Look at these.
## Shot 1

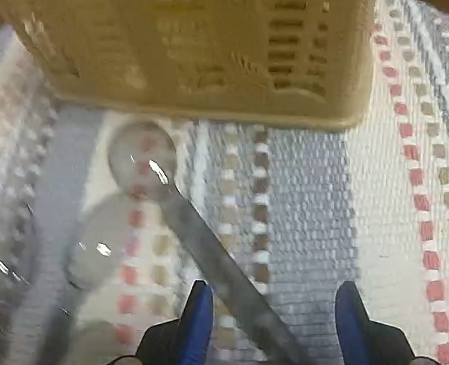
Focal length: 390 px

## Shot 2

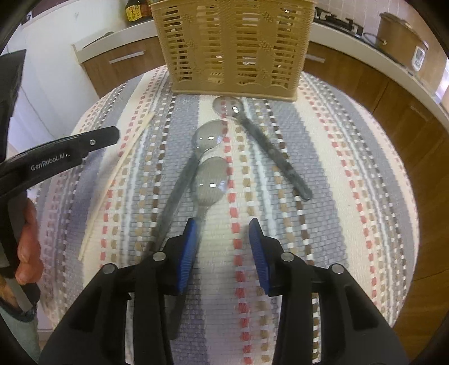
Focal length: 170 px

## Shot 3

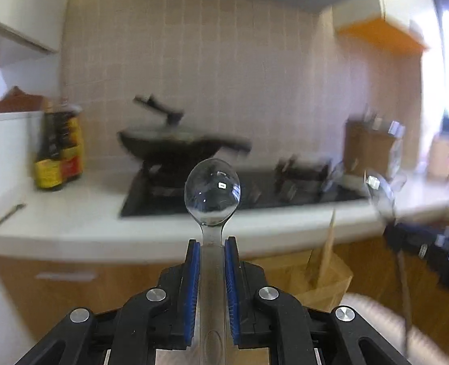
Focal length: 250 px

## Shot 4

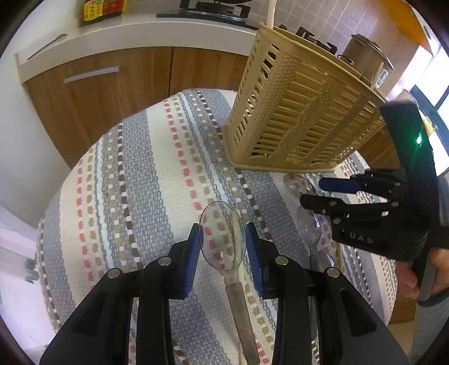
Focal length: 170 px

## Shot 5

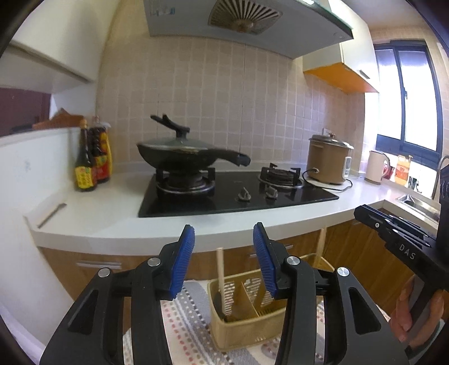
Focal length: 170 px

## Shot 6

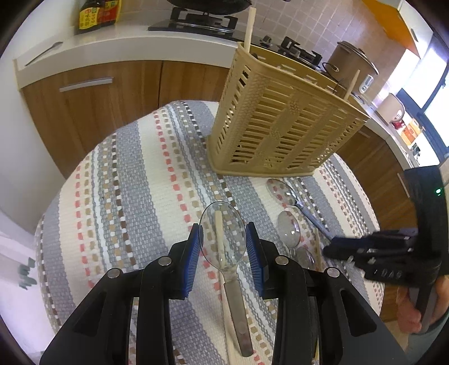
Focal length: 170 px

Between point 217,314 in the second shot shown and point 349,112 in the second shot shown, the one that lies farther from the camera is point 349,112 in the second shot shown.
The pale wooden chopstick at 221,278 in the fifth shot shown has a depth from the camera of 19.8cm.
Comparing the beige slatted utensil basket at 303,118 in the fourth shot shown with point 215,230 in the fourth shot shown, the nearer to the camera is the beige slatted utensil basket at 303,118 in the fourth shot shown.
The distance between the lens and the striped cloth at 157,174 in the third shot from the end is 17.0cm.
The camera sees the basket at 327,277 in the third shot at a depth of 30.0cm.
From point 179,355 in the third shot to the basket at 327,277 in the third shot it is 23.8cm.
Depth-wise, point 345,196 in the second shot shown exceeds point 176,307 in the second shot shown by 3.4cm.
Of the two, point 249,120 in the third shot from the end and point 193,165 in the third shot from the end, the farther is point 193,165 in the third shot from the end.
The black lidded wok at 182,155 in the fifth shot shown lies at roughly 47.4cm from the camera.
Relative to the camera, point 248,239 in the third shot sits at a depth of 46.3cm.
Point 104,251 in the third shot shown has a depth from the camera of 40.6cm.
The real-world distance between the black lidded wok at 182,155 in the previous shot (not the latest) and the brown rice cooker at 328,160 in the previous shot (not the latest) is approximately 72.1cm.
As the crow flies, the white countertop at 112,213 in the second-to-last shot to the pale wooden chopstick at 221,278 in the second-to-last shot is 36.1cm.
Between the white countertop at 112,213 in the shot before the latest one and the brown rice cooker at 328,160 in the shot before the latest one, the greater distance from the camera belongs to the brown rice cooker.
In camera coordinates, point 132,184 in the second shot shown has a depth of 15.6cm.
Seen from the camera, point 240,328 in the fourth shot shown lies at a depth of 9.7cm.
